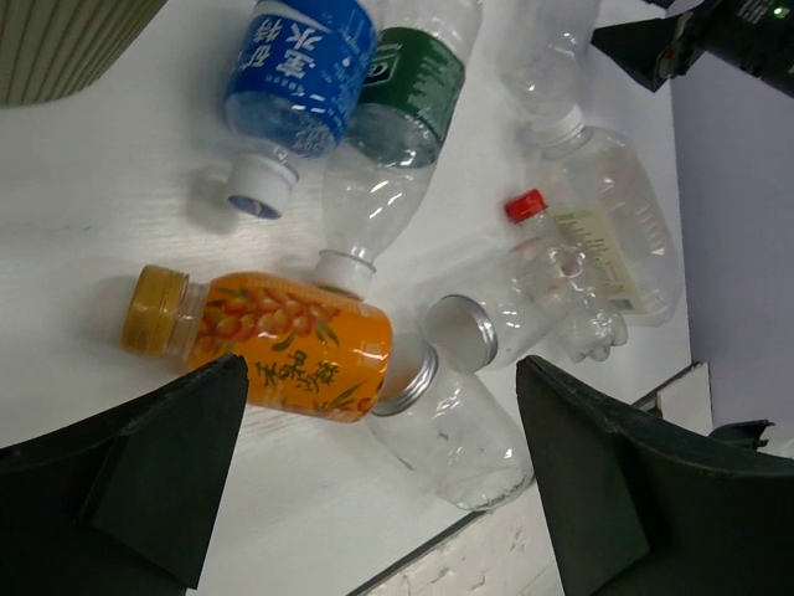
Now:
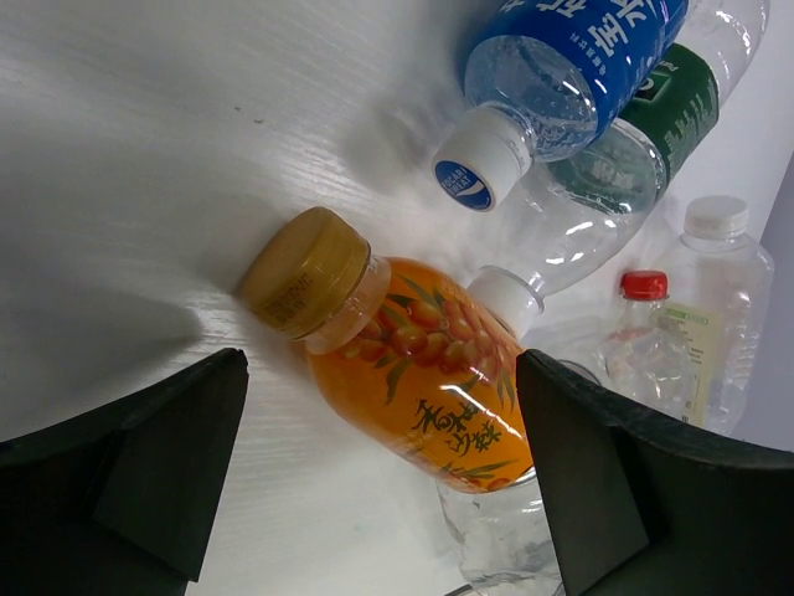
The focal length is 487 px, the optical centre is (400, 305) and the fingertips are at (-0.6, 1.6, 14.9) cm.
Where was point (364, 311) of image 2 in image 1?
[193, 320]
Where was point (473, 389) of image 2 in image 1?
[294, 342]
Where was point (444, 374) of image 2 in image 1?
[264, 340]
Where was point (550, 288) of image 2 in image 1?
[374, 251]
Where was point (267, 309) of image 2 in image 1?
[129, 344]
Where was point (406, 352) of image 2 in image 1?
[228, 335]
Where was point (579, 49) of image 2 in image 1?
[275, 83]
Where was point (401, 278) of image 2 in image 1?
[215, 289]
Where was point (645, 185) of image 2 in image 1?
[408, 143]
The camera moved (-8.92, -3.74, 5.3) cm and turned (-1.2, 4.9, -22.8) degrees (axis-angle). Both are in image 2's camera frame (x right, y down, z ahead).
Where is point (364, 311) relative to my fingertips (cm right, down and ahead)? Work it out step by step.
In image 1: (193, 320)
Lens distortion: small
Corrected for the turn = (193, 320) rotated by (1.2, -4.9, 22.8) degrees = (156, 217)
Shift in x = 156 - 364 = -208 px
Pixels from centre = 156 - 400 = -244 px
Depth = (focal length * move right - pixels from centre * move ahead) / shift = (487 * (-8.92) - (-244) * 5.3) / (-208) = (-4344.04 - (-1293.2)) / (-208) = -3050.84 / (-208) = 14.7 cm
Right of the camera = (x - centre x) * depth / focal length = (364 - 400) * 14.7 / 487 = -1.1 cm
Down from the camera = (y - centre y) * depth / focal length = (311 - 305) * 14.7 / 487 = 0.2 cm
Offset = (right, down, depth) - fingertips = (-1.1, 0.2, 14.7) - (-0.6, 1.6, 14.9) = (-0.5, -1.4, -0.2) cm
Between the fingers? maybe
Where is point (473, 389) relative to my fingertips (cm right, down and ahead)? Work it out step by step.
In image 1: (294, 342)
Lens distortion: small
Corrected for the turn = (294, 342) rotated by (1.2, -4.9, 22.8) degrees = (246, 280)
Shift in x = 246 - 473 = -227 px
Pixels from centre = 246 - 400 = -154 px
Depth = (focal length * move right - pixels from centre * move ahead) / shift = (487 * (-8.92) - (-154) * 5.3) / (-227) = (-4344.04 - (-816.2)) / (-227) = -3527.84 / (-227) = 15.5 cm
Right of the camera = (x - centre x) * depth / focal length = (473 - 400) * 15.5 / 487 = 2.3 cm
Down from the camera = (y - centre y) * depth / focal length = (389 - 305) * 15.5 / 487 = 2.7 cm
Offset = (right, down, depth) - fingertips = (2.3, 2.7, 15.5) - (-0.6, 1.6, 14.9) = (2.9, 1.1, 0.6) cm
Between the fingers? maybe
